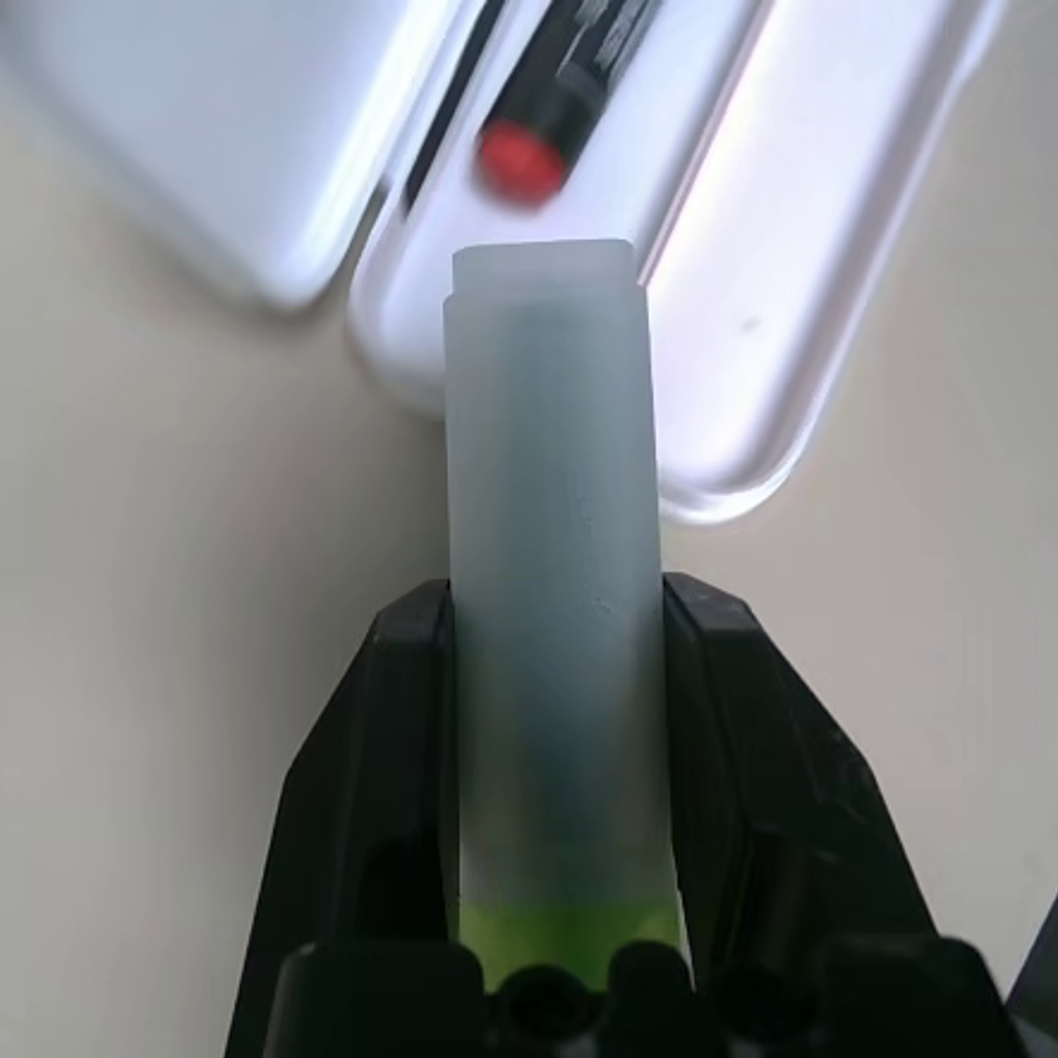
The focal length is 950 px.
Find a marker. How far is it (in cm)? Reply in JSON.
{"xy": [556, 96], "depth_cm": 17.0}
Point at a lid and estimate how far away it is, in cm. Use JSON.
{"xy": [247, 120], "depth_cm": 14.5}
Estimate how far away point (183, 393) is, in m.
0.18
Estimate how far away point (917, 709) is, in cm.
17.0
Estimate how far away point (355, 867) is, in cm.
7.4
